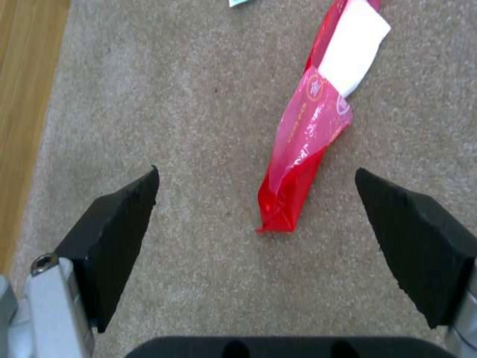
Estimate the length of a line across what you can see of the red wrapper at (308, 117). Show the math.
Physical size ≈ 5.4 cm
Edges: (286, 108), (341, 131)
Apparent size = √((341 - 286)² + (131 - 108)²) = 60 px
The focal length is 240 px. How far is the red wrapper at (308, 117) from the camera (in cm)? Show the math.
Distance from the camera = focal length · physical size / apparent size = 240 · 5.4 / 60 = 21.6 cm
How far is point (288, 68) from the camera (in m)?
0.279
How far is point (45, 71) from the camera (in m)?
0.473
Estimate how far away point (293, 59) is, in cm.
27.8
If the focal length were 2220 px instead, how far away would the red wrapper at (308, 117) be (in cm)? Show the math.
Distance from the camera = focal length · physical size / apparent size = 2220 · 5.4 / 60 = 199.8 cm
